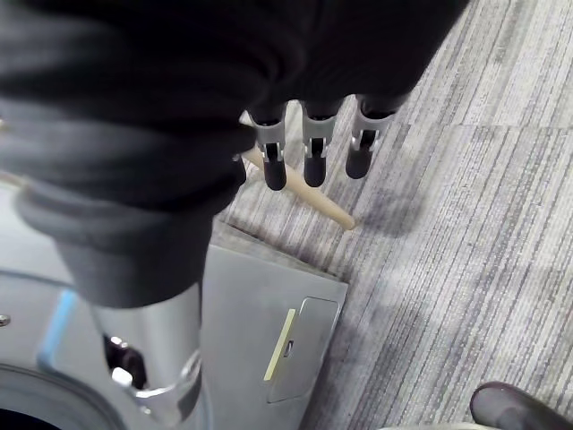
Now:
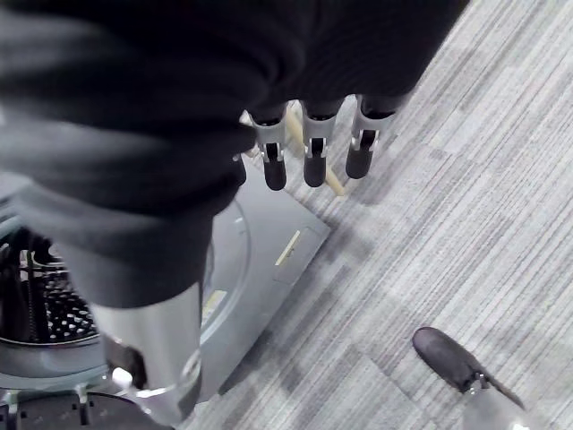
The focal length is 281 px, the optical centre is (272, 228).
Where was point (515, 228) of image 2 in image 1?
out of view
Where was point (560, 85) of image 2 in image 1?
out of view
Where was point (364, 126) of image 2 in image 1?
on the gripper
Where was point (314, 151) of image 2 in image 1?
on the gripper
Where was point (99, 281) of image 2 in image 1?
on the gripper
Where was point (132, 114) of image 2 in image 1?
on the gripper
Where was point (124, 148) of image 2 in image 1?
on the gripper
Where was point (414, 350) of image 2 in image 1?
out of view
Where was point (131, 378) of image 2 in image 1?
on the gripper
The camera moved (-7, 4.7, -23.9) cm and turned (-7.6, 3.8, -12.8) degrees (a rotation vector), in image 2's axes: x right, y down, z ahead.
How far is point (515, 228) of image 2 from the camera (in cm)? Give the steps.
Same point in image 1: out of view, so can't triangulate
Depth: about 53.0 cm
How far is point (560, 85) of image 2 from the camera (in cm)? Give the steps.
Same point in image 1: out of view, so can't triangulate
Depth: about 55.6 cm
